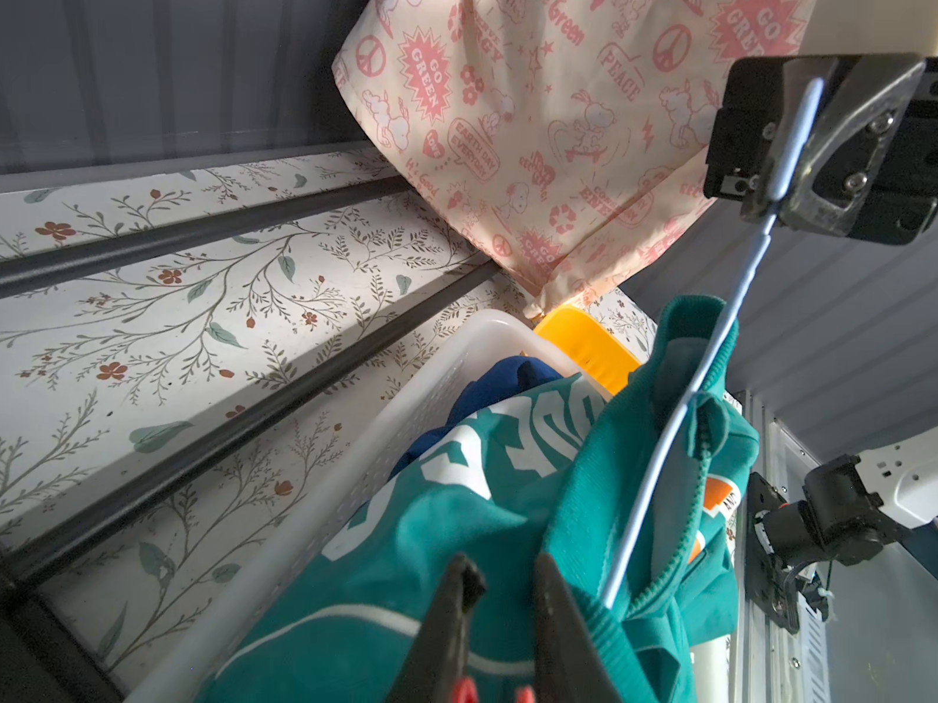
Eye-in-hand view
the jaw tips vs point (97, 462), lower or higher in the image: Lower.
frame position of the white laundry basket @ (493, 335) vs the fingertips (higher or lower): Higher.
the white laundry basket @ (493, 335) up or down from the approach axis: Down.
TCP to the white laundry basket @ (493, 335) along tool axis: 24.3 centimeters.
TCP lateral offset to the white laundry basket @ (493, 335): Left 0.4 centimeters.
